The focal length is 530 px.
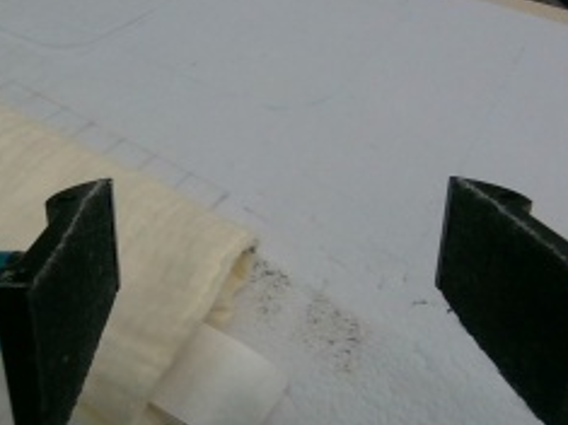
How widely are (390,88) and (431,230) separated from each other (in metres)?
0.101

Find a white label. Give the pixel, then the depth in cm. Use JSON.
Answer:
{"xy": [221, 387], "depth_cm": 15.9}

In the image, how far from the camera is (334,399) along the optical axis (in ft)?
0.536

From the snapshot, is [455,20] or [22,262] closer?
[22,262]

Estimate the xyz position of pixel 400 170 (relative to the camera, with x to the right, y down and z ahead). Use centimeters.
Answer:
(5.1, -1.9, 24.0)

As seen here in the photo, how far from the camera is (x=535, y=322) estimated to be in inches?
3.16

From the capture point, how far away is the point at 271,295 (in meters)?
0.186

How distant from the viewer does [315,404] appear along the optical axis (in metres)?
0.161

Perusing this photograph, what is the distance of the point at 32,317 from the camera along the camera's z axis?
2.54 inches

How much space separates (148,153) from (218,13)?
0.459ft

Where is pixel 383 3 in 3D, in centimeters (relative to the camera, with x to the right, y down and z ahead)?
(6.5, -14.0, 35.6)

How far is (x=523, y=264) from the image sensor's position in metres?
0.082

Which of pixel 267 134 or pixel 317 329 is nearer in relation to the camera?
pixel 317 329

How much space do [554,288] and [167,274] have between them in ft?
0.367

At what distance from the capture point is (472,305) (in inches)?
3.81

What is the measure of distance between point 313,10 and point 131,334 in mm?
262

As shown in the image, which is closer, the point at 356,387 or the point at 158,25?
the point at 356,387

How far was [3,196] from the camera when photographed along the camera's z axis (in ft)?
0.572
